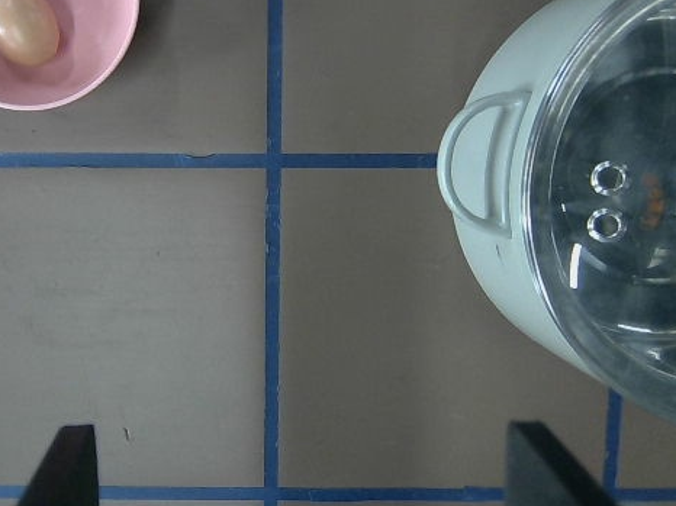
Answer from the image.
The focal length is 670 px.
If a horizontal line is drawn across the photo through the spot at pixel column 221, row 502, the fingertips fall above it.
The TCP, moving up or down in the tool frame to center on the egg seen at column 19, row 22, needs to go 138 millimeters up.
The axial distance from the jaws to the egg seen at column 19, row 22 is 268 millimeters.
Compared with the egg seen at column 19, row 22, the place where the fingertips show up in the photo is lower.
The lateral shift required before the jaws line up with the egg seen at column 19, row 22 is 151 millimeters left.
